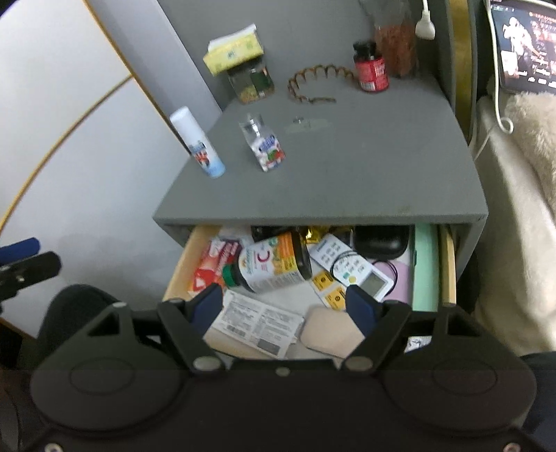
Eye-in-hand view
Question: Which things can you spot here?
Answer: A grey nightstand with an open drawer, several bottles and jars, a brown coiled hair band, a lit screen, a white cable, pale fabric and a black gripper.

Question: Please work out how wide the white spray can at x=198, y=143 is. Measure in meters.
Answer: Around 0.033 m, I'd say.

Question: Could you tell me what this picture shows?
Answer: A black gripper is in front of a grey nightstand whose open drawer is full of small items, with bottles and jars standing on top and a lit screen off to the right.

